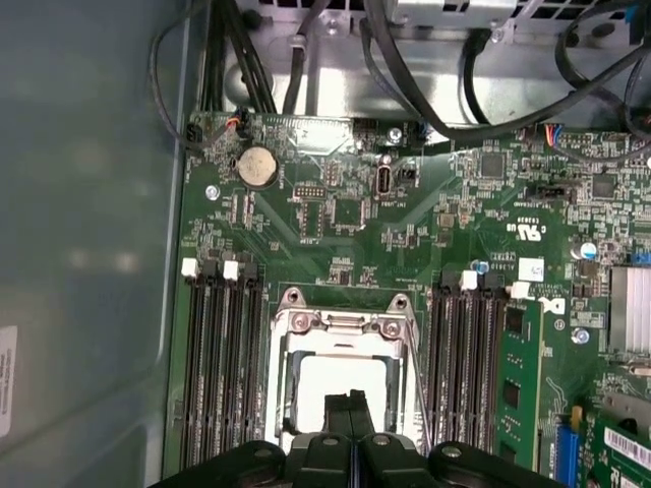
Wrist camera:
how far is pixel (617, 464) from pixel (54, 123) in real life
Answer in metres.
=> Roughly 0.247 metres.
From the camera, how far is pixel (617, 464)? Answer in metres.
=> Roughly 0.168 metres.
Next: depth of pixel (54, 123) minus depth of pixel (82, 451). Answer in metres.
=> Roughly -0.023 metres.
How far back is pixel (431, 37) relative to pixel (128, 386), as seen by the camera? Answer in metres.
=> Roughly 0.054 metres.
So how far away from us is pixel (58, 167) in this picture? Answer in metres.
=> Roughly 0.124 metres.
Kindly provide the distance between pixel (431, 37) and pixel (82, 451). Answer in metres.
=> Roughly 0.259 metres.
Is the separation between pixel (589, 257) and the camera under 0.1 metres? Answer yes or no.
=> No.
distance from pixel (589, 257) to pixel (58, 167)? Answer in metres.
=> Roughly 0.230 metres.
